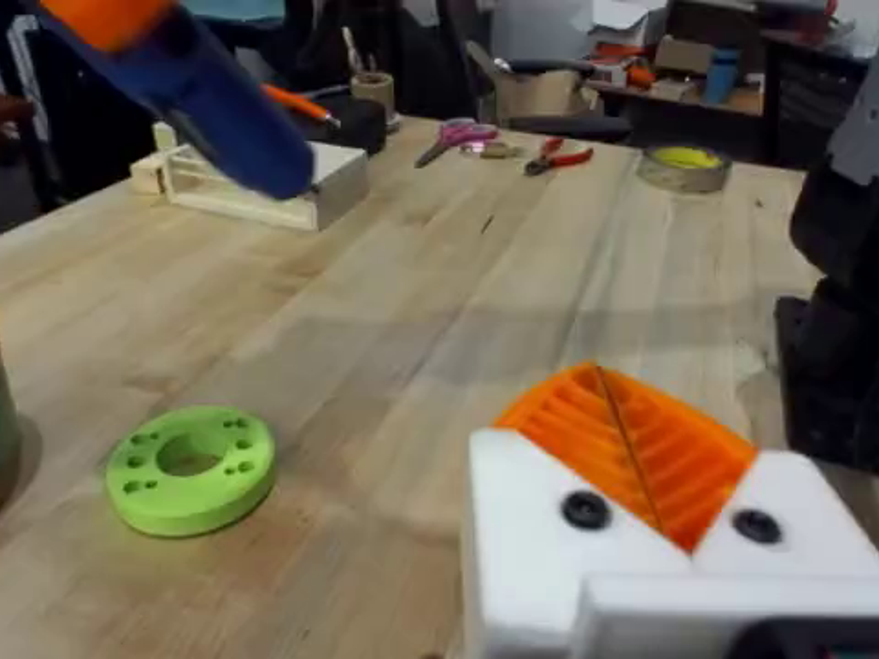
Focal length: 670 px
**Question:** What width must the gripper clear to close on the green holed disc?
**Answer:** 0.088 metres.

